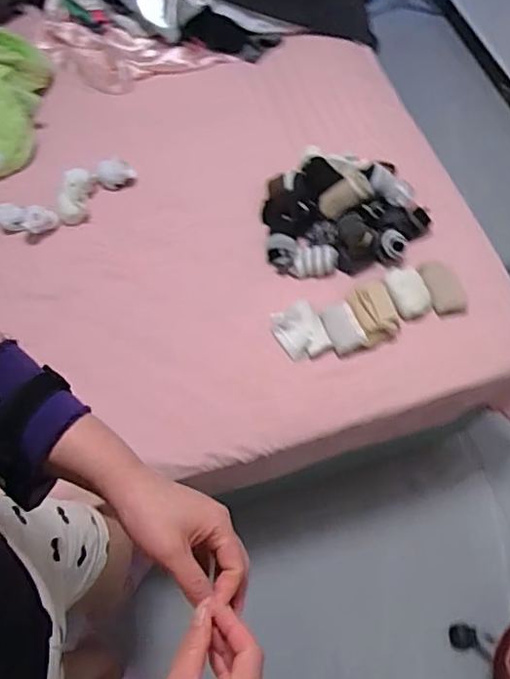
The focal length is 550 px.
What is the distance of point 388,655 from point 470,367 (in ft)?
2.944

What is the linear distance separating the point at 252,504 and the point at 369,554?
46.0 centimetres

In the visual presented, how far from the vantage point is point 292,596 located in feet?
5.327

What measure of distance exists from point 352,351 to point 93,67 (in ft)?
3.241

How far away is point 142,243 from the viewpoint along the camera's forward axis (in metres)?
1.163

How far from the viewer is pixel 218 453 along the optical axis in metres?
0.972

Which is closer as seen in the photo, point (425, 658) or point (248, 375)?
point (248, 375)

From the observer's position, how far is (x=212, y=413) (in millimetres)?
983

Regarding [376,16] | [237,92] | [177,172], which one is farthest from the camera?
[376,16]

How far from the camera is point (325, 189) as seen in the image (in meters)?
1.109

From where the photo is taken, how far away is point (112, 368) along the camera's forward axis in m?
1.003

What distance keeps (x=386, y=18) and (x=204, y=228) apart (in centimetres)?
187.4

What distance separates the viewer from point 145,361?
1.020 metres

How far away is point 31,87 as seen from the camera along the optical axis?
1.279m

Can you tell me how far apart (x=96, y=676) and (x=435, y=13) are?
2.661 meters

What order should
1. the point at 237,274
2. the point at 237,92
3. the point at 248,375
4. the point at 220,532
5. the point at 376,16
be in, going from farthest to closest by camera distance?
the point at 376,16, the point at 237,92, the point at 237,274, the point at 248,375, the point at 220,532

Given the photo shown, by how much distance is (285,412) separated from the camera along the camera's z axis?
987mm

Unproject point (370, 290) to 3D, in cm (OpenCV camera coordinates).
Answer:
(22.5, -9.7, 108.1)

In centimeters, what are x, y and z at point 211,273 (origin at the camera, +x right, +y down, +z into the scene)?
(-9.0, -13.5, 113.3)

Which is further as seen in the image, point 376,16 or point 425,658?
point 376,16

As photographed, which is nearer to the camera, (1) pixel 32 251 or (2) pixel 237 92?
(1) pixel 32 251

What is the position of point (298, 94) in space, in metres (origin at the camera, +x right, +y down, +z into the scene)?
(0.110, -0.616, 1.382)

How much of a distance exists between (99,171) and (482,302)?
2.788 feet
